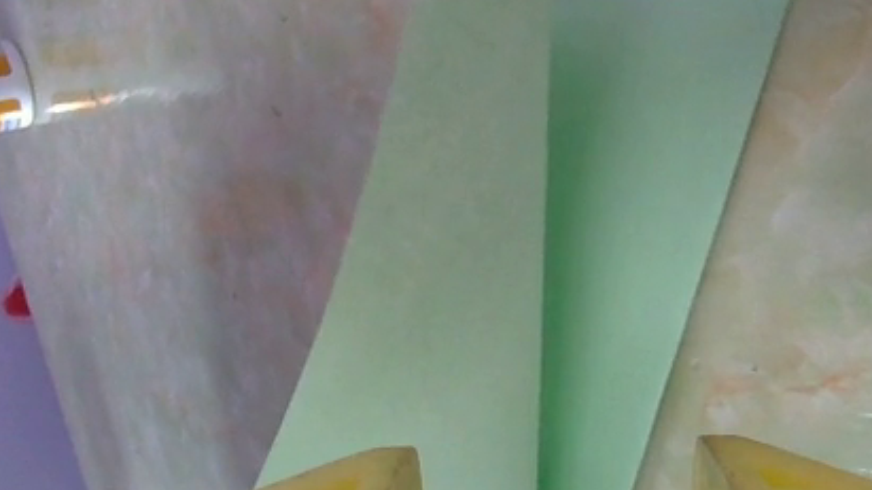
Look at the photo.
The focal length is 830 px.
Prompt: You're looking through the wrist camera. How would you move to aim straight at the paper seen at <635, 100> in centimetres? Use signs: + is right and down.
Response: [1.5, -1.9]

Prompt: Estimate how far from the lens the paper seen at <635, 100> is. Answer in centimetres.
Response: 14.9

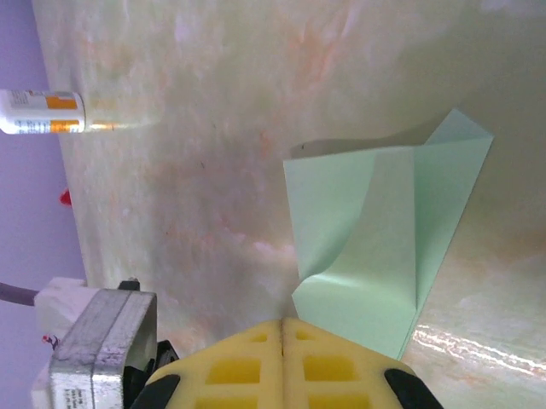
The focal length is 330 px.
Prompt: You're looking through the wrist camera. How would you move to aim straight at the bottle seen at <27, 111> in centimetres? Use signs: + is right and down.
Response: [-29.0, -1.1]

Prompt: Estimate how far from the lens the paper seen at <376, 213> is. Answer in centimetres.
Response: 13.0

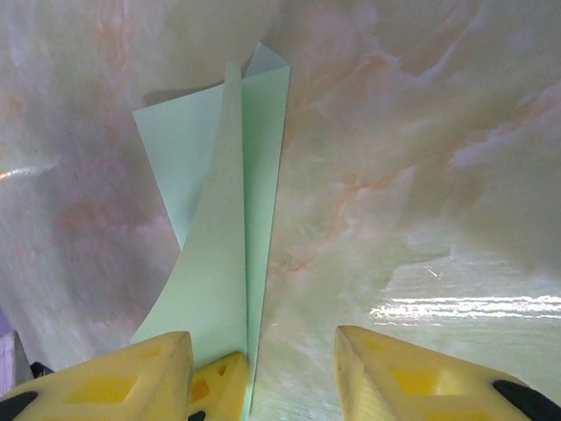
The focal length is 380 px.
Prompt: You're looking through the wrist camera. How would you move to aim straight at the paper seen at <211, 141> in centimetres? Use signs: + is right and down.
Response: [-2.1, -2.8]

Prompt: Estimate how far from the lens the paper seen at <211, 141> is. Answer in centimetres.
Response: 15.8

